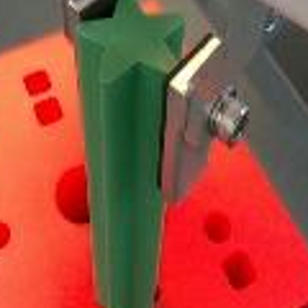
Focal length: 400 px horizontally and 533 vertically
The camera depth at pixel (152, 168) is 0.141 m.
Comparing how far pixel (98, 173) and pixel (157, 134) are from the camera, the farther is pixel (98, 173).
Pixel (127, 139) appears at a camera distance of 0.134 m.
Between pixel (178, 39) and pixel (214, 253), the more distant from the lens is pixel (214, 253).
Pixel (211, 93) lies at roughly 0.114 m from the camera.
